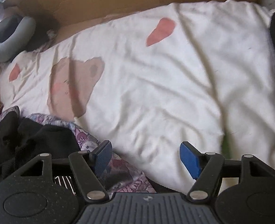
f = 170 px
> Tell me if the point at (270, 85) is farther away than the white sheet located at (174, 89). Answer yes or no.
no
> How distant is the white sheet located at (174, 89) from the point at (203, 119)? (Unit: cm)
6.6
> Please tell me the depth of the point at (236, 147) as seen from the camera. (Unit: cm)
17.8
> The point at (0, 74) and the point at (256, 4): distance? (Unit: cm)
92.4
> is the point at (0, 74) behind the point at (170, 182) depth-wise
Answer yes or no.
yes
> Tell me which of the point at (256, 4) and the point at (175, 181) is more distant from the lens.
point at (256, 4)
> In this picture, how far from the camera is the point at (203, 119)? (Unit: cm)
21.0
